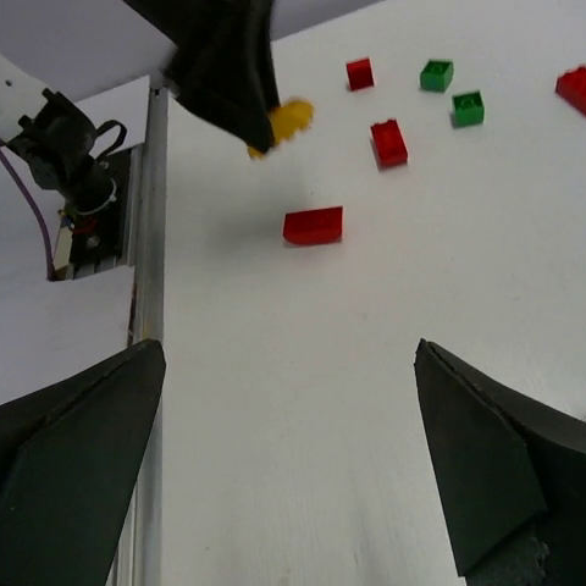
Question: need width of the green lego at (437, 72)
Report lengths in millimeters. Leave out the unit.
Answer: 38

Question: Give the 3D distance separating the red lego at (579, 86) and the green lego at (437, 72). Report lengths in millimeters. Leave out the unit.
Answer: 161

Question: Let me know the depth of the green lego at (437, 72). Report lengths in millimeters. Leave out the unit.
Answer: 585

